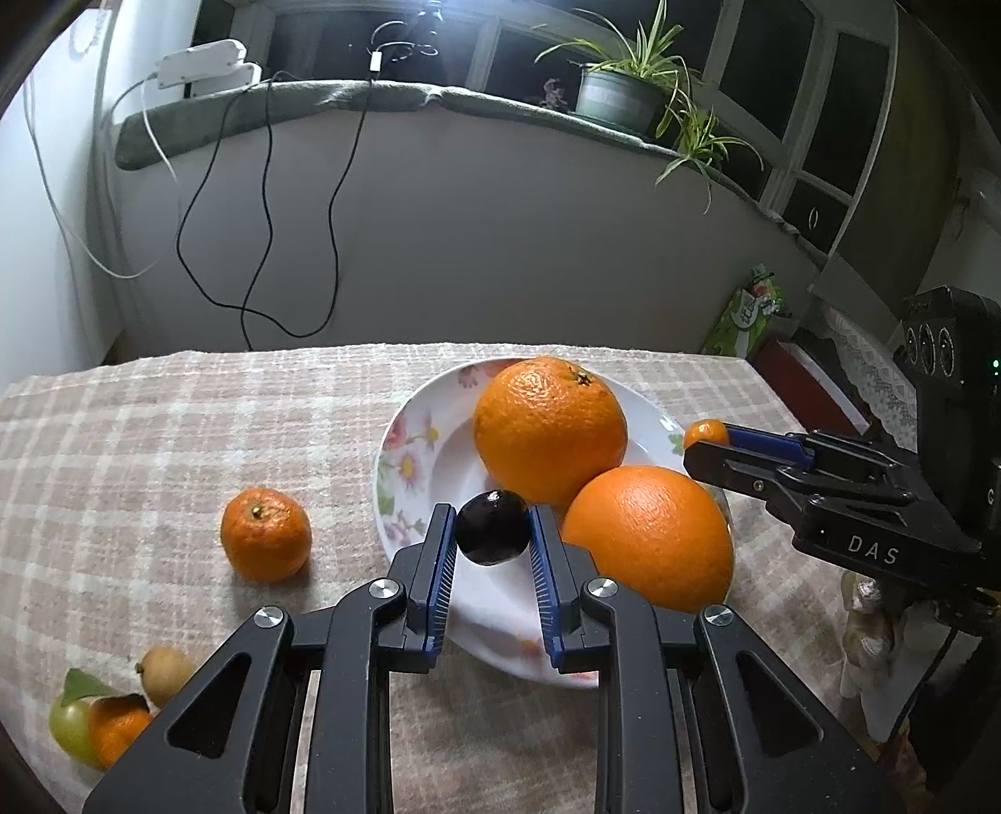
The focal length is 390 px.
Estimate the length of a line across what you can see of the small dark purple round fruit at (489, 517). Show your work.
Real size ≈ 2.2 cm
Edge pixels: (481, 494), (505, 561)
Apparent size = √((505 − 481)² + (561 − 494)²) = 71 px
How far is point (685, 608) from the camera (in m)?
0.10
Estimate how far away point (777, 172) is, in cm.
126.5
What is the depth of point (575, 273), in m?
0.59
